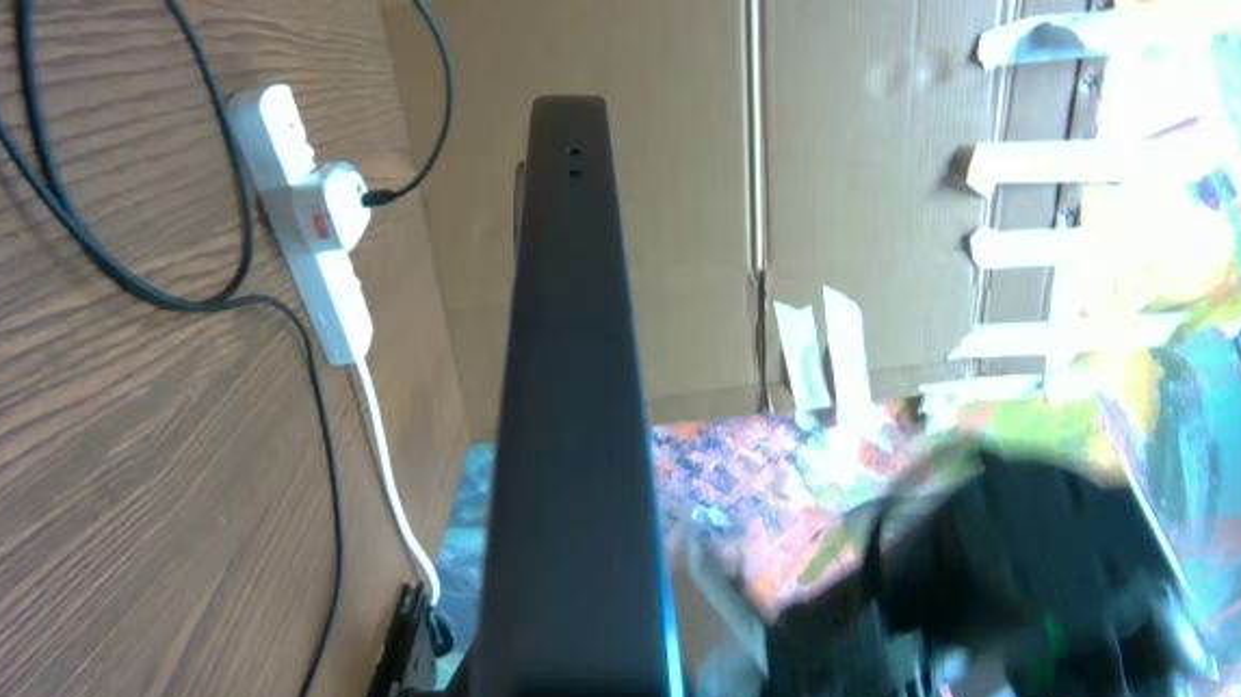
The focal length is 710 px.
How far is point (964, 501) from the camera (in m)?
0.23
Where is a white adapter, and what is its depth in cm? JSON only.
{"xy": [312, 193], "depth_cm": 46.1}
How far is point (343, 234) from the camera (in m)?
0.48
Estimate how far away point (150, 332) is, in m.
0.34
